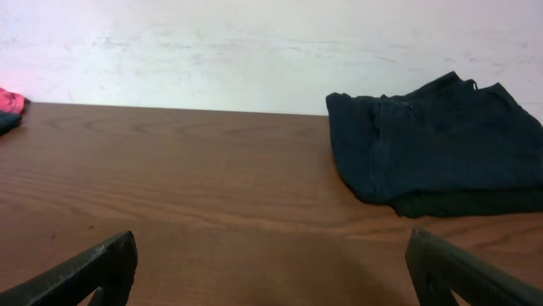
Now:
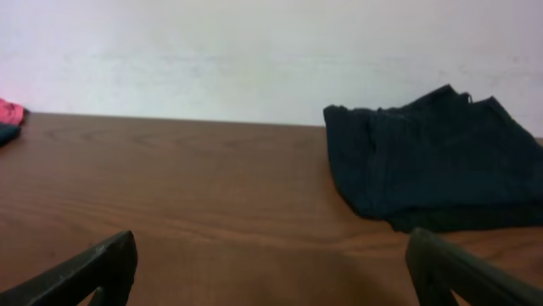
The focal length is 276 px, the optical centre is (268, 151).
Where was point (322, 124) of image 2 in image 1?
[325, 112]
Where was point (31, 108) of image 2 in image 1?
[32, 98]
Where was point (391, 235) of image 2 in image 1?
[395, 219]
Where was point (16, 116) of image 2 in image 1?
[17, 105]
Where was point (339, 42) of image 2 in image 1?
[343, 28]
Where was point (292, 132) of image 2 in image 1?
[294, 120]
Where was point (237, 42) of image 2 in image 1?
[240, 30]
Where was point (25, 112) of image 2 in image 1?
[25, 102]
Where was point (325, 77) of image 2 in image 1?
[328, 65]
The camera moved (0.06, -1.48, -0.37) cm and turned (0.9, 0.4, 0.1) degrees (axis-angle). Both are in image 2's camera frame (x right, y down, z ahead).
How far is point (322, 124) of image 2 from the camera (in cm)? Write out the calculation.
Match in image 1: (325, 112)
Lens distortion: small
Without the rotation = (325, 112) rotated by (-0.9, -0.4, -0.1) degrees = (323, 116)
Disparity in y = 116 - 124 = -8 px, too small to triangulate
Depth by eye ≈ 61.7 cm
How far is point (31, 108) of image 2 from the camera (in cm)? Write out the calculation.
Match in image 1: (32, 98)
Lens distortion: small
Without the rotation = (32, 98) rotated by (-0.9, -0.4, -0.1) degrees = (29, 103)
Disparity in y = 103 - 108 = -5 px, too small to triangulate
Depth by eye ≈ 67.6 cm
